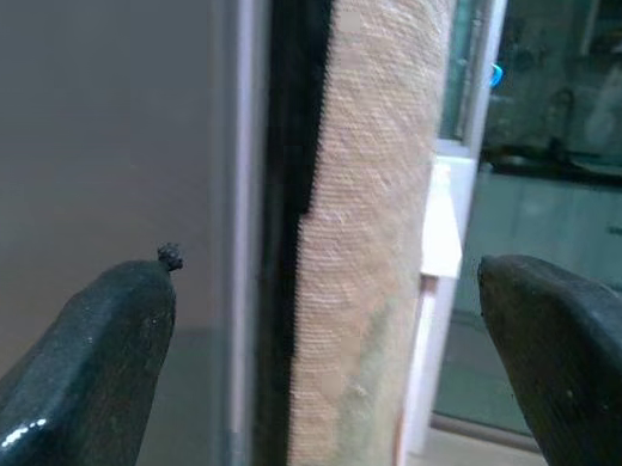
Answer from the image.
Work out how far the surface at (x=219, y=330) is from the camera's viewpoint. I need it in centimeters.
Around 14.1 centimeters.
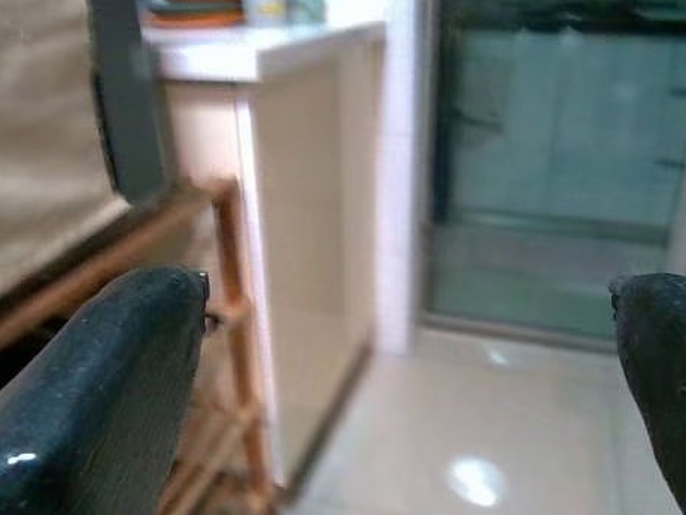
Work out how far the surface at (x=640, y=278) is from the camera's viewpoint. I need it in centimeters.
Around 9.3 centimeters.
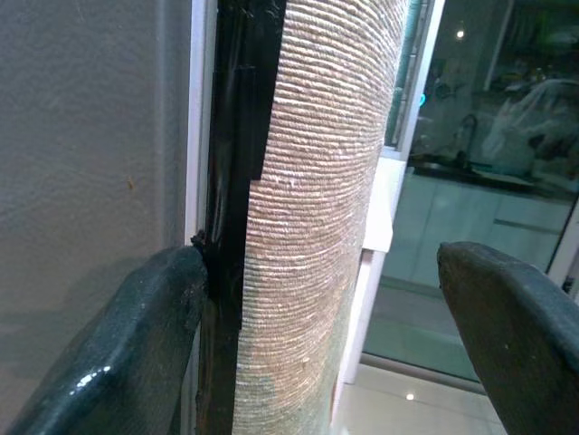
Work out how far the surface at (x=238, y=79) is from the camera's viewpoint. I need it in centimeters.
Around 7.8 centimeters.
